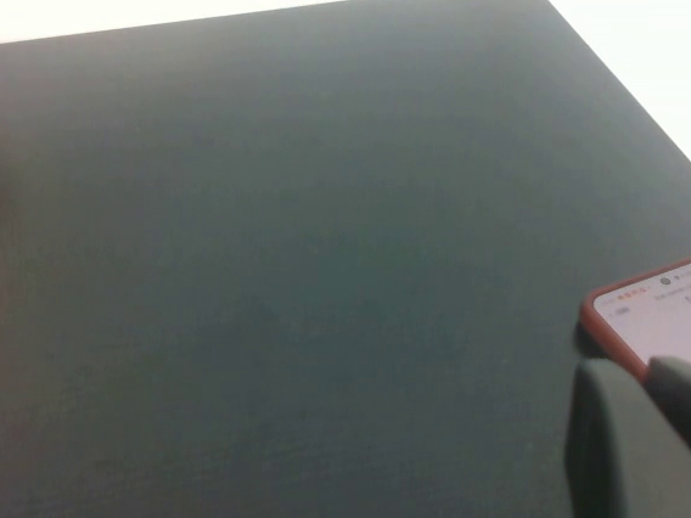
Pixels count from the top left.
(1) What's the camera depth reading for the surface at (392, 83)? Roughly is fine.
Solution: 519 mm
(2) Camera-wise, the surface at (254, 445) or the surface at (364, 324), which is closer?
Solution: the surface at (254, 445)
(3) What's the distance to the phone at pixel (674, 309) from the camera position? Roughly is fine.
Solution: 335 mm
(4) Which is nearer to us in this shot, the surface at (97, 427) or the surface at (387, 122)?
Solution: the surface at (97, 427)
